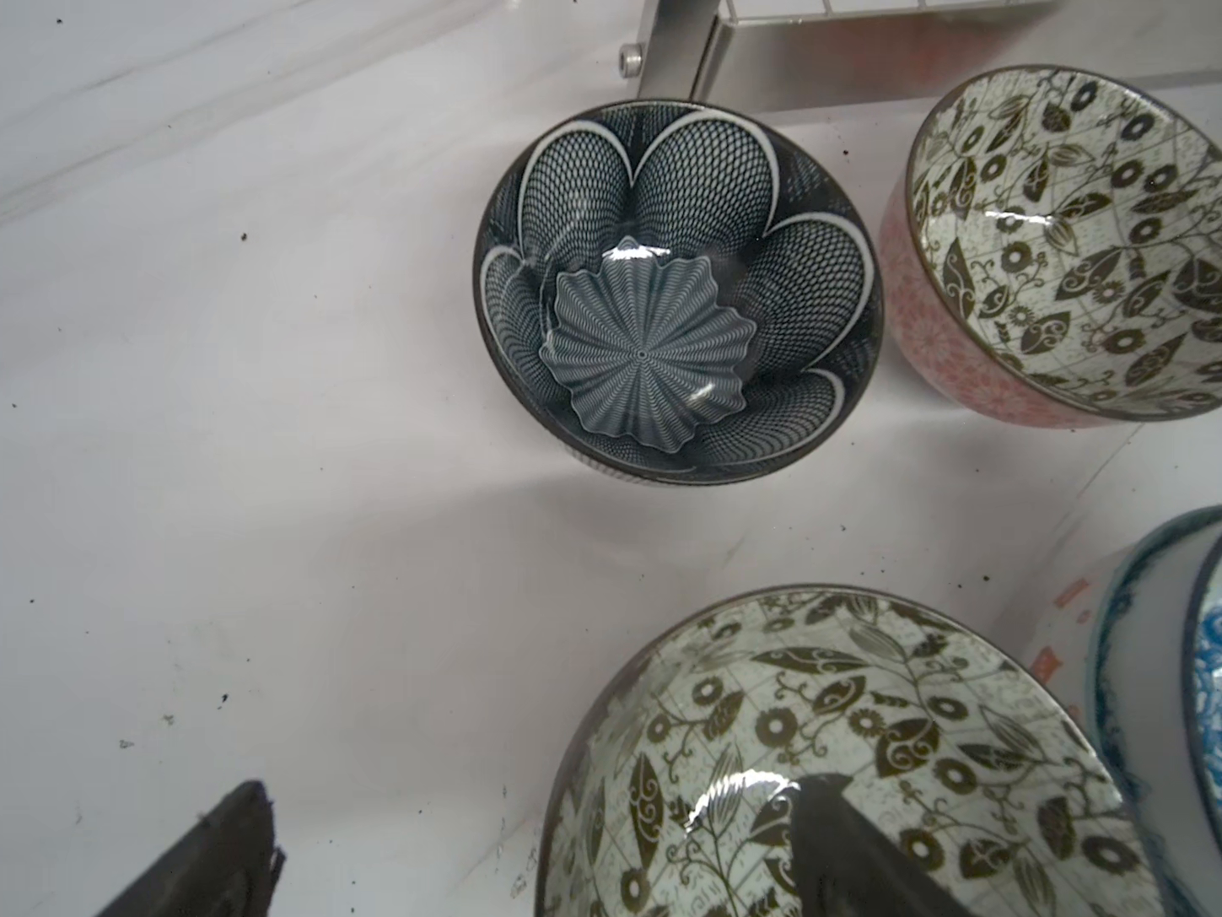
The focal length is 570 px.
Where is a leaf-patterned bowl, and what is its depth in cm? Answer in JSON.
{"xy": [837, 683], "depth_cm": 15.4}
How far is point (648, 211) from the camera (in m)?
0.195
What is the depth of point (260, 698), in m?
0.178
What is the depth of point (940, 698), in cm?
14.0
